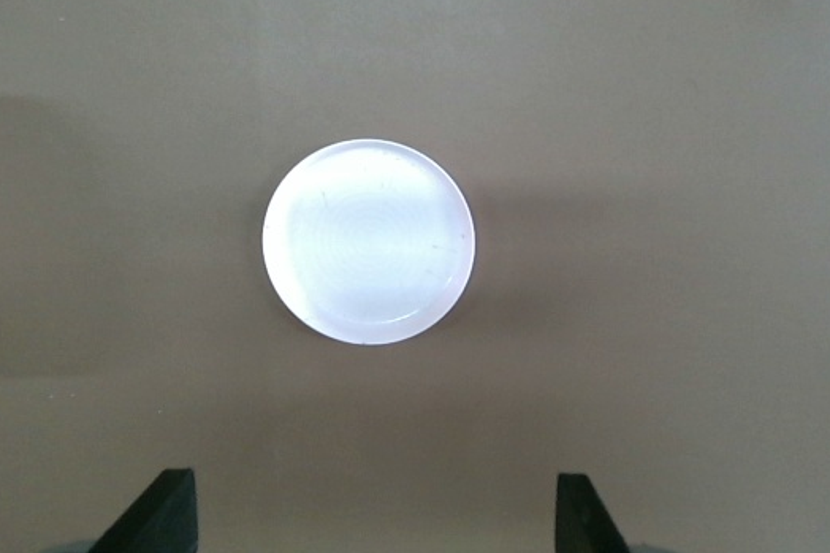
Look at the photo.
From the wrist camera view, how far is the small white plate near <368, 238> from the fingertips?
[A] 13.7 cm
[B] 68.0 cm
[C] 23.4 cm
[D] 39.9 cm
[D] 39.9 cm
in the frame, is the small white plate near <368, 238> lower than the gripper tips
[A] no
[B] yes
[A] no
